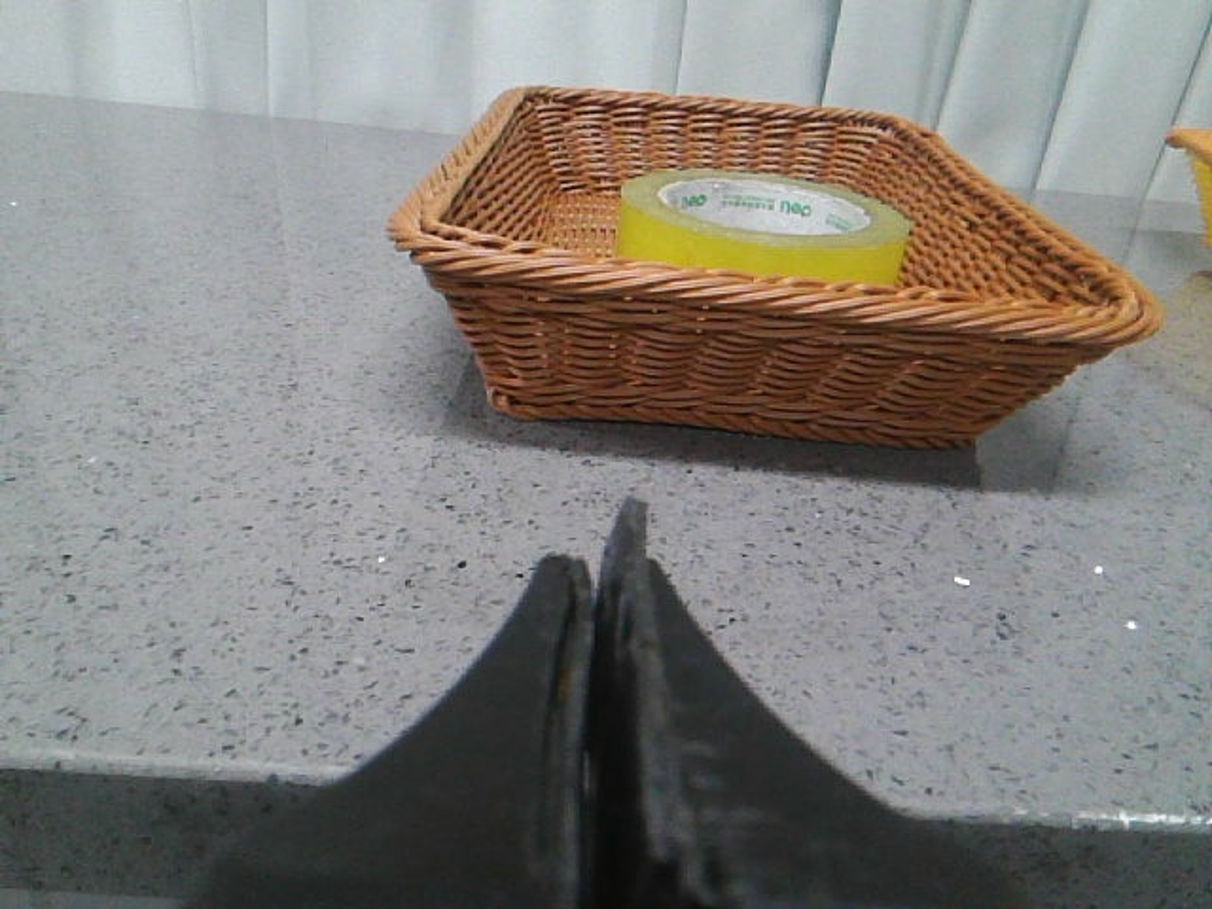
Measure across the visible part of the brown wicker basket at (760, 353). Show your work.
Actual size ≈ 23.2 cm
Edge pixels: (395, 242), (1153, 297)
Size in pixels = √((1153 − 395)² + (297 − 242)²) = 760 px
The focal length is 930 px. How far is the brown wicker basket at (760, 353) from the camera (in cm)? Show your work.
Depth = focal length × actual size / size in pixels = 930 × 23.2 / 760 = 28.4 cm
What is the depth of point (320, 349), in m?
0.358
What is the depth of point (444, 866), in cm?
5.6
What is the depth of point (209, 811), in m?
0.181
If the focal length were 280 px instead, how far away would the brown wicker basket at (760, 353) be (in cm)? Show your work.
Depth = focal length × actual size / size in pixels = 280 × 23.2 / 760 = 8.5 cm
